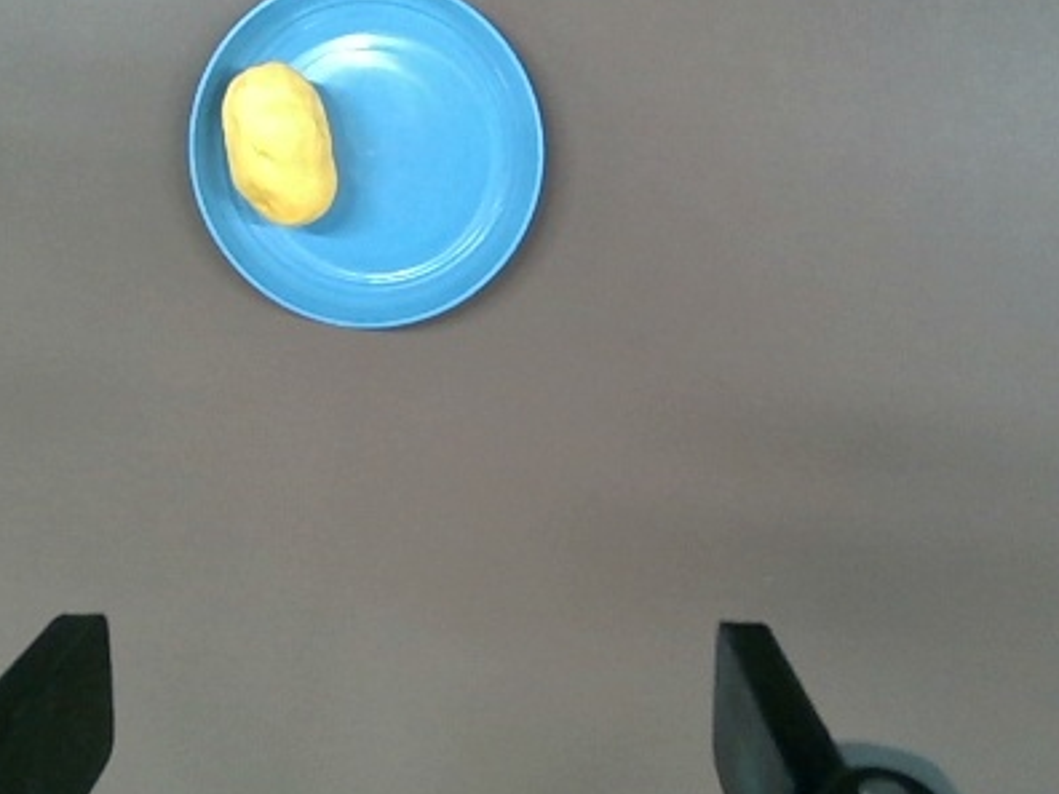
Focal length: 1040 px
Suppose the length of the yellow potato minus the length of the light-blue plate at pixel [421, 84] came out below zero. Must something have gone wrong?
=> no
If the image were rotated by two quarter turns, would the yellow potato sit on the right or left?
=> right
